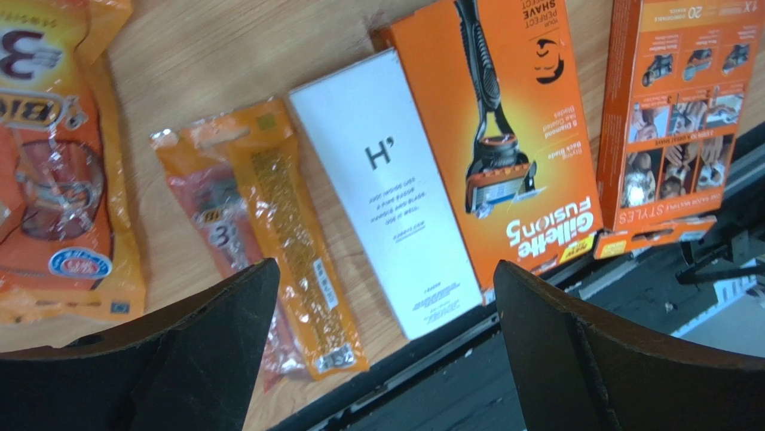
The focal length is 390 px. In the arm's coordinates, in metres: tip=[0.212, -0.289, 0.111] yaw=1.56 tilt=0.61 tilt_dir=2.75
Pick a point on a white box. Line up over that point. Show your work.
White box: at (386, 193)
Where the gripper would land: (355, 216)
Gap right in the image ≈ 0.018 m
Gap up in the image ≈ 0.012 m
Image right, in the arm's axes = (cos(yaw), sin(yaw)) = (cos(1.56), sin(1.56)) = (0.011, 1.000)
Image up, in the arm's axes = (-sin(yaw), cos(yaw)) = (-1.000, 0.011)
Move = gap right × image right + gap up × image up = 0.018 × (0.011, 1.000) + 0.012 × (-1.000, 0.011) = (-0.012, 0.018) m
Goal = tip + move = (0.212, -0.289) + (-0.012, 0.018) = (0.200, -0.271) m
Distance to move = √((-0.012)² + 0.018²) = 0.022 m
Lined up to begin with (within 0.02 m)? 0.022 ≥ 0.02, so no
